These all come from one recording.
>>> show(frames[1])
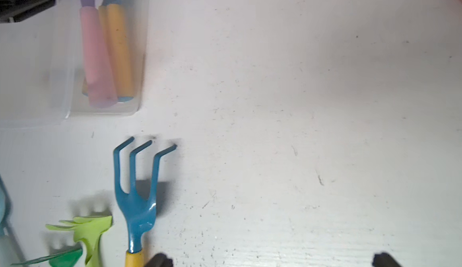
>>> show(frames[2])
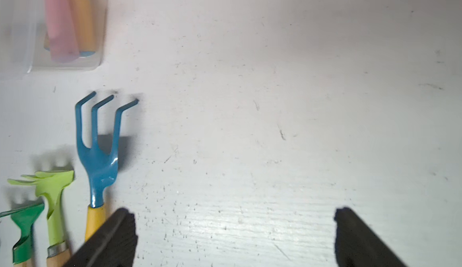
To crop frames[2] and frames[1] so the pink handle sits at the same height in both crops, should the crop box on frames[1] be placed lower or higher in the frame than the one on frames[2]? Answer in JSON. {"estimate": "lower"}
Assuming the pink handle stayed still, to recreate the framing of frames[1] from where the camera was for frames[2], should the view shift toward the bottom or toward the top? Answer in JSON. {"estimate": "toward the top"}
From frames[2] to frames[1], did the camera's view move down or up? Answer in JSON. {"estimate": "up"}
